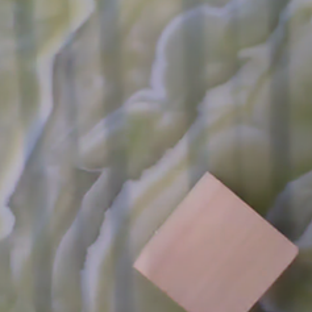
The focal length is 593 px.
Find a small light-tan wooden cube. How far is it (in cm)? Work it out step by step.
Position in the image: (215, 256)
Edges: (176, 302), (254, 211)
Size in pixels = √((254 - 176)² + (302 - 211)²) = 120 px
True size ≈ 5.0 cm
Distance = focal length × true size / size in pixels = 593 × 5.0 / 120 = 24.7 cm
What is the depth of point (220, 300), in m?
0.247
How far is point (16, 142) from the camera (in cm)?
28.8
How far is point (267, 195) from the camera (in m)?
0.288
